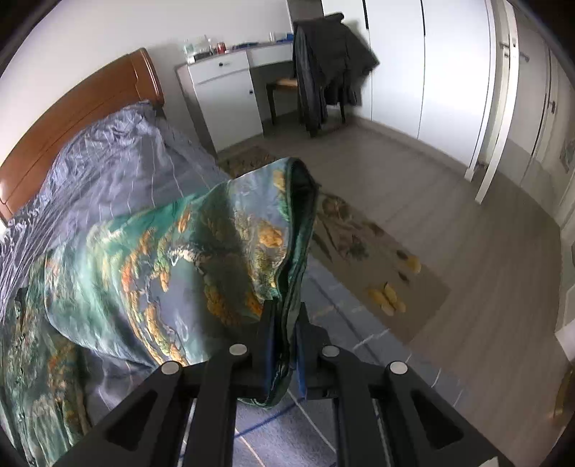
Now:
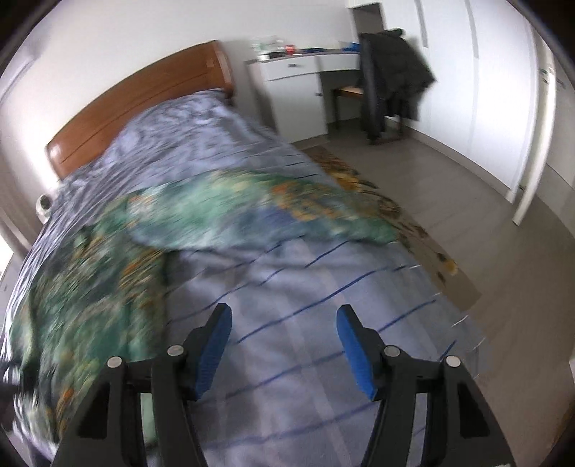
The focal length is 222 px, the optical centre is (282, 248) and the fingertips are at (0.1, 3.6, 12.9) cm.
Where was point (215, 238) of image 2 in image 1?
[109, 348]
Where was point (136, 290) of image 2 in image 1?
[60, 394]
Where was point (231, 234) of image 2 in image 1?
[122, 346]
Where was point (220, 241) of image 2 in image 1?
[114, 353]
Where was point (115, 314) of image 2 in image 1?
[53, 418]
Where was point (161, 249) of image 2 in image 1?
[72, 342]
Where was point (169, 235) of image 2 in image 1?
[74, 332]
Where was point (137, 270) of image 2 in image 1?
[57, 366]
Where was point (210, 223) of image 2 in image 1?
[101, 325]
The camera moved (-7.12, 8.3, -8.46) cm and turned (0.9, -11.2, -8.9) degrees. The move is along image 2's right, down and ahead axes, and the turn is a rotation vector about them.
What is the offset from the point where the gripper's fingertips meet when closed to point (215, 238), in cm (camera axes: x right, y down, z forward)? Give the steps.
Same point in image 1: (109, 348)
Lens distortion: too large to triangulate
Estimated depth ≈ 28.2 cm
Right of the camera ≈ -8.7 cm
Down from the camera ≈ -1.3 cm
From the fingertips = (right, down, depth) - fingertips = (-8.7, -1.3, 28.2) - (0.1, 3.6, 12.9) = (-8.8, -4.9, 15.3) cm
Would the fingertips close on that exact spot? no
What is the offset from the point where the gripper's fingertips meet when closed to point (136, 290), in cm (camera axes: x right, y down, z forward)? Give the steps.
Same point in image 1: (60, 394)
Lens distortion: too large to triangulate
Estimated depth ≈ 24.2 cm
Right of the camera ≈ -19.1 cm
Down from the camera ≈ 5.4 cm
From the fingertips = (right, down, depth) - fingertips = (-19.1, 5.4, 24.2) - (0.1, 3.6, 12.9) = (-19.2, 1.8, 11.3) cm
Would the fingertips close on that exact spot? no
